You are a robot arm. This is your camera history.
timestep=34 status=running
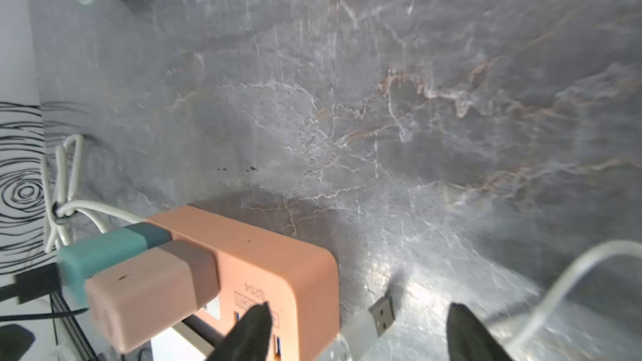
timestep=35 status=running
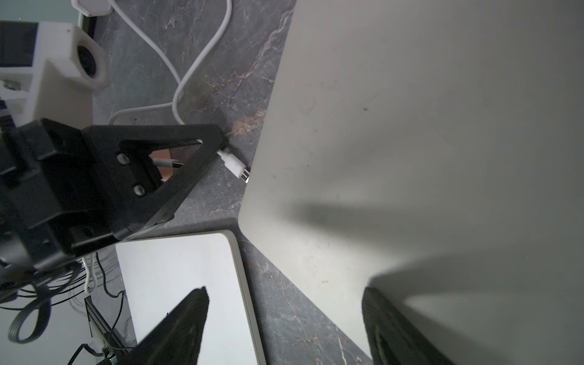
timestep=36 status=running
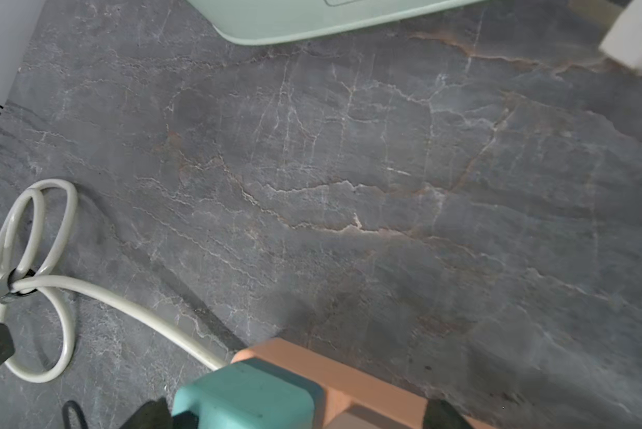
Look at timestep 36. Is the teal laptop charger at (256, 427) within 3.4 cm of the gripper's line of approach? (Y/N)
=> Y
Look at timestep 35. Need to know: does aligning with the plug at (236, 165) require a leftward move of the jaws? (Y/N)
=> Y
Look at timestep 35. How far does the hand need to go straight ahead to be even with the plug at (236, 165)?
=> Measured along the approach axis, the fingertips are short of the plug at (236, 165) by 8.2 cm.
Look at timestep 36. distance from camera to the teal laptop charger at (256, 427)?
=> The depth of the teal laptop charger at (256, 427) is 9.9 cm.
